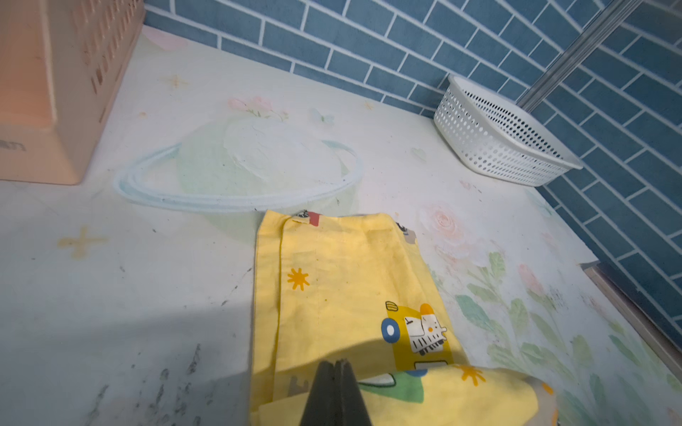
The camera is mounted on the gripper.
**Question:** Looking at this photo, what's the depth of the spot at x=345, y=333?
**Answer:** About 182 millimetres from the camera.

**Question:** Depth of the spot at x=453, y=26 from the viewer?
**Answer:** Roughly 466 millimetres.

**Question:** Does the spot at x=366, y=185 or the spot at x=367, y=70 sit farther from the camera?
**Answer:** It's the spot at x=367, y=70.

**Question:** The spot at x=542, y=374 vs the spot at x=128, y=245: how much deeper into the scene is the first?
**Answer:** 86 millimetres farther.

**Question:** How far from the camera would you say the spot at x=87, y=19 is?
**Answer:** The camera is 182 millimetres from the spot at x=87, y=19.

